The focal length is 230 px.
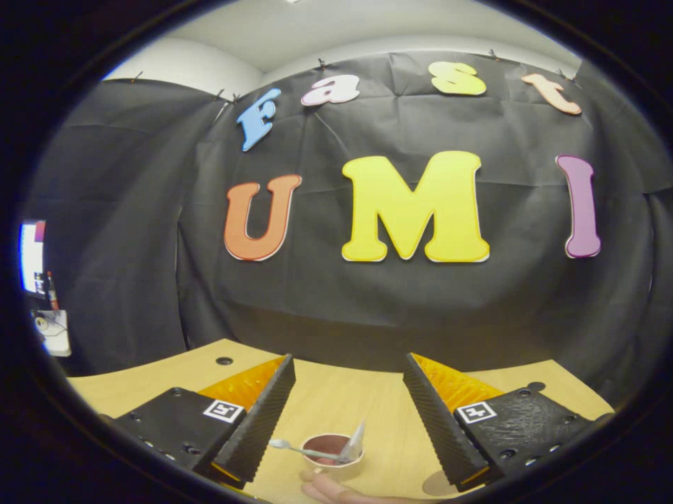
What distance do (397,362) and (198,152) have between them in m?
1.321

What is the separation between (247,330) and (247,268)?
0.776 feet

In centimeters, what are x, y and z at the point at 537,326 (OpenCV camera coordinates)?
(49.0, 20.7, 35.8)

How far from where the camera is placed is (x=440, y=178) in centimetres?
48.2

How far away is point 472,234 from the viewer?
0.442 meters

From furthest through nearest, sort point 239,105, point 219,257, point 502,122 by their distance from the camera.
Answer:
point 239,105, point 219,257, point 502,122

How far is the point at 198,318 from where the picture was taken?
790 millimetres

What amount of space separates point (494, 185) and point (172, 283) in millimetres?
1224

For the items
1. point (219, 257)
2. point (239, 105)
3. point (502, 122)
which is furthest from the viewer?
point (239, 105)

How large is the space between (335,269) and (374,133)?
45.7cm

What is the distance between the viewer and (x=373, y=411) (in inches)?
13.21

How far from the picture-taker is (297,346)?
1.976 ft

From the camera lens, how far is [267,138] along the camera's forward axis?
2.431ft

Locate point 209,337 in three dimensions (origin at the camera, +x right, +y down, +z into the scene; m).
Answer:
(-0.542, 0.399, 0.774)

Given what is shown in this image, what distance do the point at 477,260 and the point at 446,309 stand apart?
5.69 inches

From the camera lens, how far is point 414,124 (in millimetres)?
525

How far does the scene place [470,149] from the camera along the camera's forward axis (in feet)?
1.480

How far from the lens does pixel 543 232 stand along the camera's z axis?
351mm

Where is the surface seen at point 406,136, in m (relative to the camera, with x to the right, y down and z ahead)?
(0.188, -0.366, 0.530)

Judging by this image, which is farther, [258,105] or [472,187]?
[258,105]

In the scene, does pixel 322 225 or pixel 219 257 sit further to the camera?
pixel 219 257

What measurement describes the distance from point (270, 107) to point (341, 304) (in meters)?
0.947

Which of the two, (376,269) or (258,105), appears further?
(258,105)
